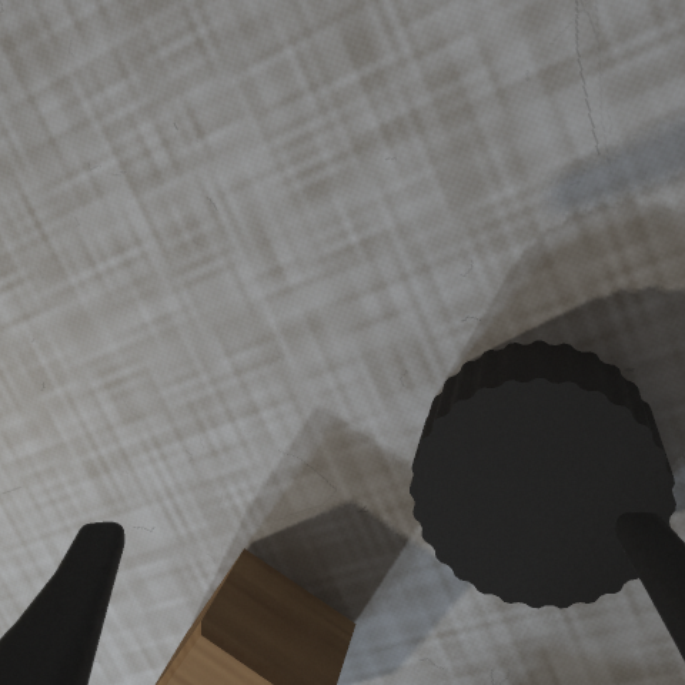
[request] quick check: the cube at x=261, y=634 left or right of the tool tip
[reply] Pretty sure it's left.
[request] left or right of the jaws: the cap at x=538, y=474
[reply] That's right.
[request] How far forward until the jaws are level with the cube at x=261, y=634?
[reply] Looks like 0.034 metres.
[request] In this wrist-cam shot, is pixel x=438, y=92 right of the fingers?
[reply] Yes
